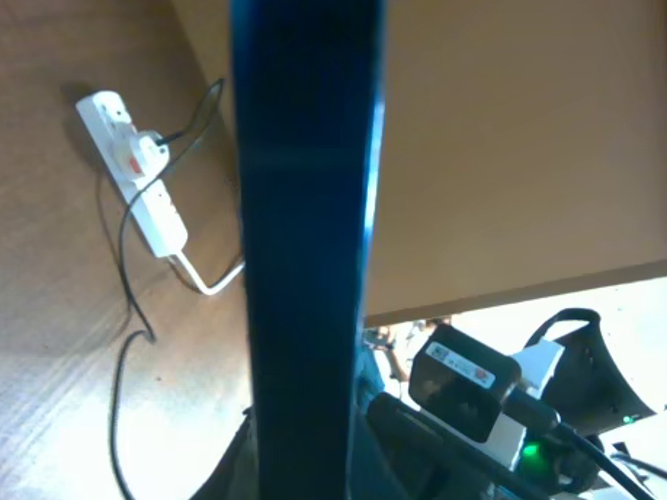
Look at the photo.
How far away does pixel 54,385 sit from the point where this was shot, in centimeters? 39.9 centimeters
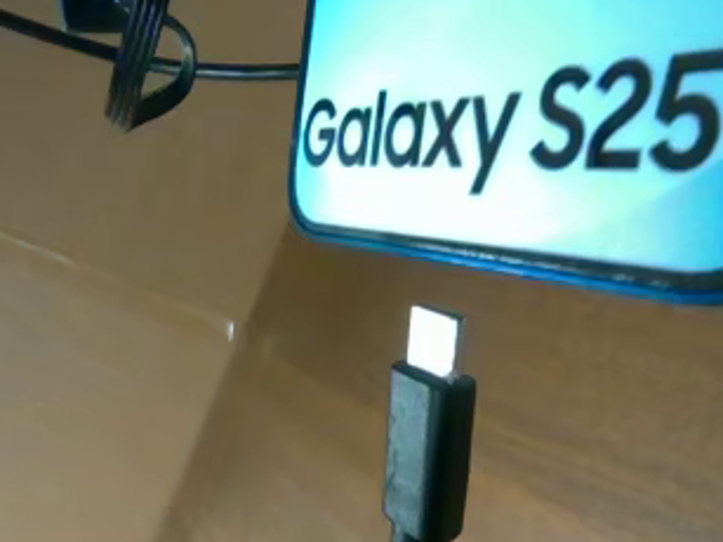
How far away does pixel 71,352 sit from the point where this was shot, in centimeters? 82.5 centimeters
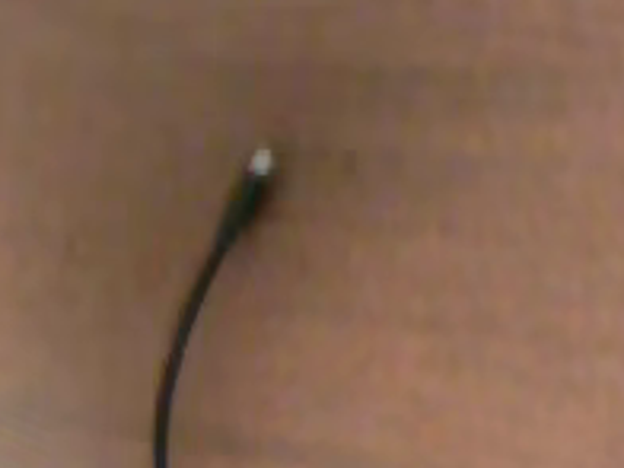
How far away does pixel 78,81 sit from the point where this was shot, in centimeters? 37.2 centimeters
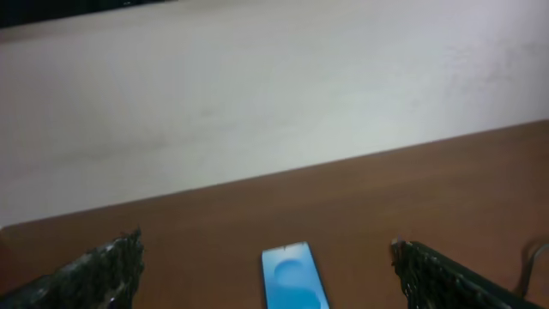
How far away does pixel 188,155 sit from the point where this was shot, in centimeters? 62.1 centimeters
